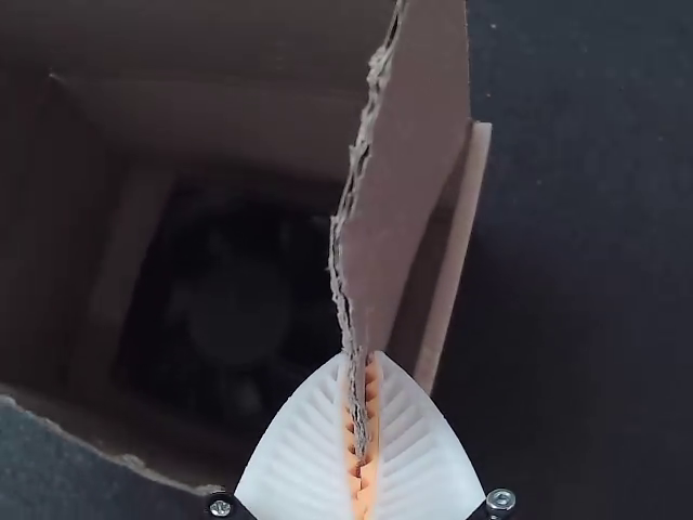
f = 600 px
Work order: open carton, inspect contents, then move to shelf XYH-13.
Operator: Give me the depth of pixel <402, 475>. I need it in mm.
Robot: 111
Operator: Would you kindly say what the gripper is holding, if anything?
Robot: A flap of the cardboard box
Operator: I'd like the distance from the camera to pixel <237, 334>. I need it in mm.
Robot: 227
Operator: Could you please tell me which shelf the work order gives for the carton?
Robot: Shelf XYH-13
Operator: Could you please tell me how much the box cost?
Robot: I can't tell from the photo.
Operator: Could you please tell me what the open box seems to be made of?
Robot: It seems to be made of corrugated cardboard.
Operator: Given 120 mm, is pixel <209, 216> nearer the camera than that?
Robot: no
